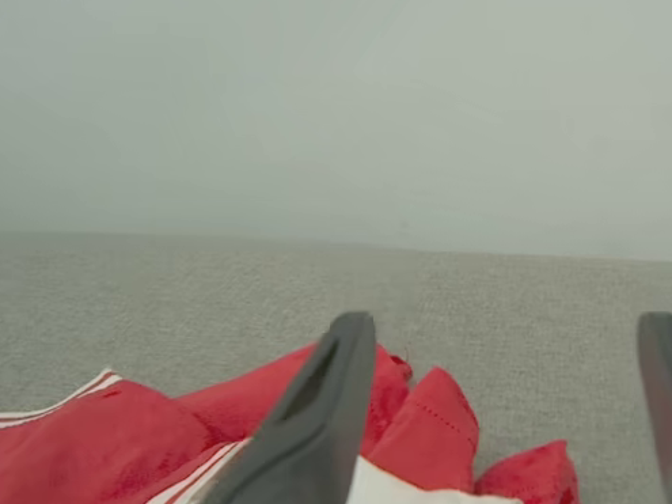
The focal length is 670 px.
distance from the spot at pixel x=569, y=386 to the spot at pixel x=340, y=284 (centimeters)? Somewhere around 16.9 centimeters.
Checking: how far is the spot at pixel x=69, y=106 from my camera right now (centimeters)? The spot at pixel x=69, y=106 sits about 69.5 centimeters away.
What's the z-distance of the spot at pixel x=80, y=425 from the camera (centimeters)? Estimated at 26.7 centimeters.
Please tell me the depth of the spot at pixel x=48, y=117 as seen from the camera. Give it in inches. Maybe 27.8 inches.
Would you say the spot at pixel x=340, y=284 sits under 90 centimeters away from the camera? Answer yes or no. Yes
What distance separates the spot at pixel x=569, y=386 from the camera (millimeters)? Around 296 millimeters.
